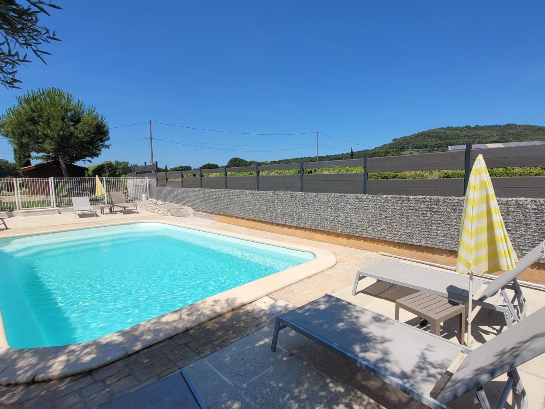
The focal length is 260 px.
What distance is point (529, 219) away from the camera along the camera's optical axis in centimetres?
454

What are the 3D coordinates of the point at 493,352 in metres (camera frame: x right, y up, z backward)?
(1.35, -0.90, -1.62)

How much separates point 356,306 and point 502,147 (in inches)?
183

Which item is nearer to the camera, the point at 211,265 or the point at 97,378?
the point at 97,378

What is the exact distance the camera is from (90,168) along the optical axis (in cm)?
2442

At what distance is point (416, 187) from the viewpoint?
6150 mm

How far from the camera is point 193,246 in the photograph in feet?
30.6

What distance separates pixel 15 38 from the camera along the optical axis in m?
2.35

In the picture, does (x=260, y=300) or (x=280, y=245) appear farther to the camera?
(x=280, y=245)

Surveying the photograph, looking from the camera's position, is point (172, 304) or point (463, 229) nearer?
point (463, 229)

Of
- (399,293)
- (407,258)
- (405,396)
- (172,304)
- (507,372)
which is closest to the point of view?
(507,372)

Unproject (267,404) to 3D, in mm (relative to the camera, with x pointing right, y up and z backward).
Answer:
(-44, -1518, -1965)

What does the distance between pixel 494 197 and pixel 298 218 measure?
6256 mm

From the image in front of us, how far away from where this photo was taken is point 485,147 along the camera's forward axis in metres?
5.80

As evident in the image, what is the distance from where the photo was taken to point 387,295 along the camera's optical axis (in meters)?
4.03

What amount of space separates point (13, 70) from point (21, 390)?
9.65ft

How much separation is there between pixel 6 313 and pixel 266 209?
721 cm

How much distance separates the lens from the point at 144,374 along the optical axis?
91.1 inches

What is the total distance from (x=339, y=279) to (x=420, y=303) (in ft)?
6.13

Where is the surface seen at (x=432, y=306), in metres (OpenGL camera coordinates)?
(1.77, -1.13, -2.93)

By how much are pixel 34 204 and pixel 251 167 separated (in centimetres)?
1318

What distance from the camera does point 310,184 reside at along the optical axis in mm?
8456

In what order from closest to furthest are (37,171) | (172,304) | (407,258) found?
(172,304) < (407,258) < (37,171)
